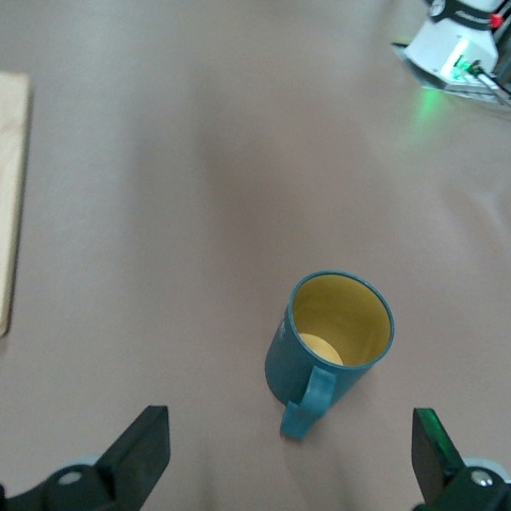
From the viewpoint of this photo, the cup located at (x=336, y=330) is 37 cm away.
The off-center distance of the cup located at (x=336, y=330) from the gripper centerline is 3 cm right.
